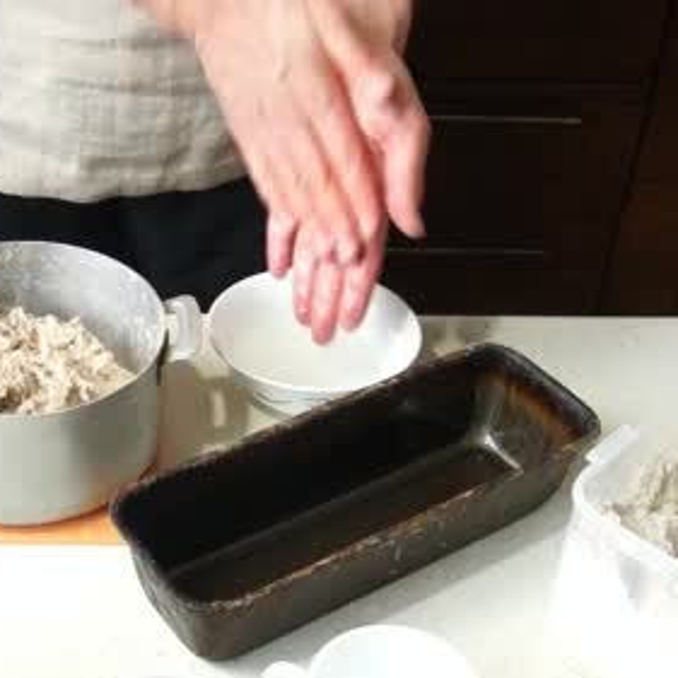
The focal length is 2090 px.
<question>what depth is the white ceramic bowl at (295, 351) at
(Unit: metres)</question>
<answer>About 1.42 m.</answer>
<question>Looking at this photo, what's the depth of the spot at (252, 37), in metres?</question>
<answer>About 1.25 m.</answer>
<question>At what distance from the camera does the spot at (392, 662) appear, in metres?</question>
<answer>About 1.17 m.</answer>
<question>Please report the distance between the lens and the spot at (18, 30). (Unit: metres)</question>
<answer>About 1.42 m.</answer>
